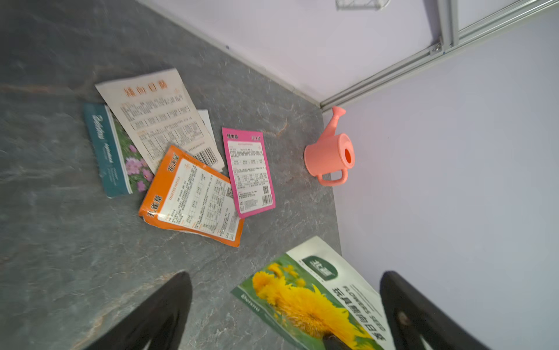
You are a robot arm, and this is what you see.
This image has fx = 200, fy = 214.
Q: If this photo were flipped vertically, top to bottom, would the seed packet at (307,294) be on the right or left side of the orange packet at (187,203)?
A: Right
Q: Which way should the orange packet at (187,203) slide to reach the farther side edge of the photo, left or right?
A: Right
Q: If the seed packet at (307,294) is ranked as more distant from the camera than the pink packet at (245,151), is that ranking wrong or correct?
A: Wrong
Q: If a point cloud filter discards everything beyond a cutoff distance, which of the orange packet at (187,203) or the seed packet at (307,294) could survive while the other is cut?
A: The seed packet
